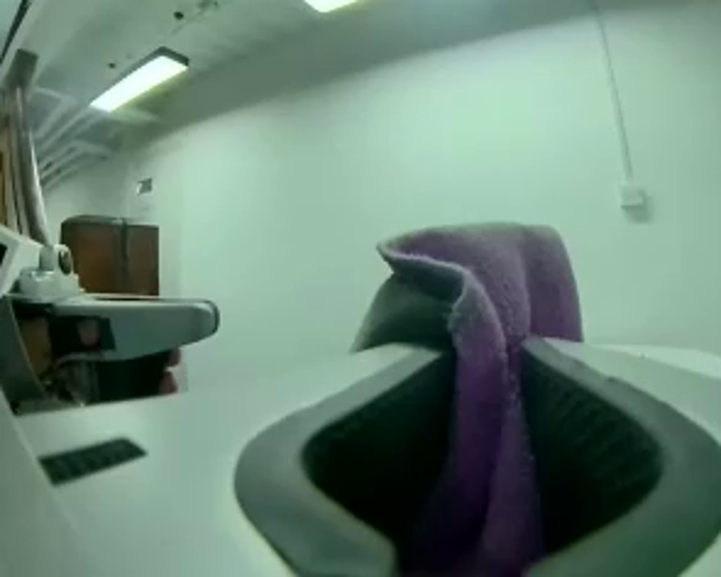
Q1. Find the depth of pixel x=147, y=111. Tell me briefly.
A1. Looks like 9.5 ft.

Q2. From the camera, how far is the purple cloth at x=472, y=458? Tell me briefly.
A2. I'd estimate 0.4 ft.

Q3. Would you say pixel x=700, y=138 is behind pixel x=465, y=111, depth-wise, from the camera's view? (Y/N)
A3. N.

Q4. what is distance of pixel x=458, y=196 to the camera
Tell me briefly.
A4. Roughly 5.0 ft from the viewpoint.

